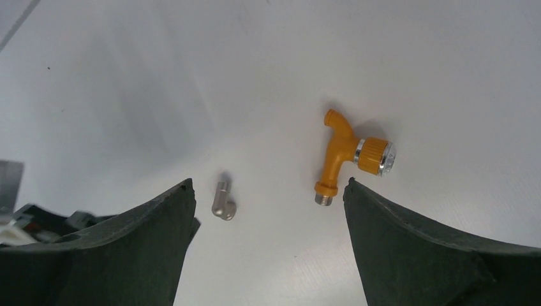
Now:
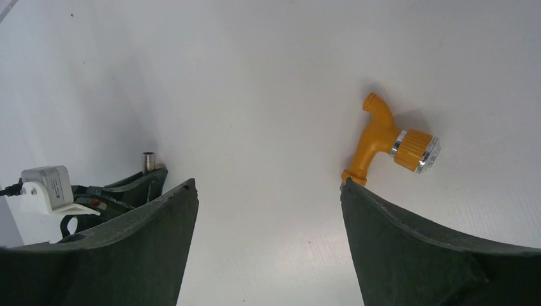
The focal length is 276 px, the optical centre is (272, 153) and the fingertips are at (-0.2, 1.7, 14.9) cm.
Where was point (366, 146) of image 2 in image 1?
[332, 158]
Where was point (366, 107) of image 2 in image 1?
[327, 122]
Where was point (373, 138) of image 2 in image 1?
[337, 149]
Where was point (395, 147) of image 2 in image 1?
[356, 155]
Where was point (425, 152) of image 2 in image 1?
[382, 155]
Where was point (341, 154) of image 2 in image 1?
[311, 169]
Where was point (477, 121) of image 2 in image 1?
[423, 124]
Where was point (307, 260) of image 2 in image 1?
[295, 274]
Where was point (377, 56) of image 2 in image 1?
[330, 77]
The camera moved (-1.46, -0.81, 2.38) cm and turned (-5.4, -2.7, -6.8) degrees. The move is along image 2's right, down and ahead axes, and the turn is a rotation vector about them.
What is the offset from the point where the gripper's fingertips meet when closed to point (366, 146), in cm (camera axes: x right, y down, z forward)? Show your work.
Same point in image 1: (332, 158)
Lens distortion: small
With the camera's turn undone = (332, 158) rotated by (5.4, 2.7, 6.8) degrees = (346, 140)
Disparity in x = 346 - 366 = -20 px
Pixels from centre = 346 - 272 = 74 px
Depth = (focal length · move right - pixels from centre · move ahead) / disparity = (276 · (-1.46) - 74 · 2.38) / (-20) = (-402.96 - 176.12) / (-20) = -579.08 / (-20) = 29.0 cm
Right of the camera = (x - centre x) · depth / focal length = (366 - 272) · 29.0 / 276 = 9.9 cm
Down from the camera = (y - centre y) · depth / focal length = (146 - 153) · 29.0 / 276 = -0.7 cm
From the fingertips = (right, down, depth) - fingertips = (9.9, -0.7, 29.0) - (-0.2, 1.7, 14.9) = (10.1, -2.4, 14.1) cm
Between the fingers? no
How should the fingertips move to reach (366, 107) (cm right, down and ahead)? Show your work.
Same point in image 1: (327, 122)
Lens distortion: small
With the camera's turn undone = (327, 122) rotated by (5.4, 2.7, 6.8) degrees = (346, 103)
Disparity in x = 346 - 366 = -20 px
Pixels from centre = 346 - 272 = 74 px
Depth = (focal length · move right - pixels from centre · move ahead) / disparity = (276 · (-1.46) - 74 · 2.38) / (-20) = (-402.96 - 176.12) / (-20) = -579.08 / (-20) = 29.0 cm
Right of the camera = (x - centre x) · depth / focal length = (366 - 272) · 29.0 / 276 = 9.9 cm
Down from the camera = (y - centre y) · depth / focal length = (107 - 153) · 29.0 / 276 = -4.8 cm
From the fingertips = (right, down, depth) - fingertips = (9.9, -4.8, 29.0) - (-0.2, 1.7, 14.9) = (10.1, -6.5, 14.1) cm
Between the fingers? no
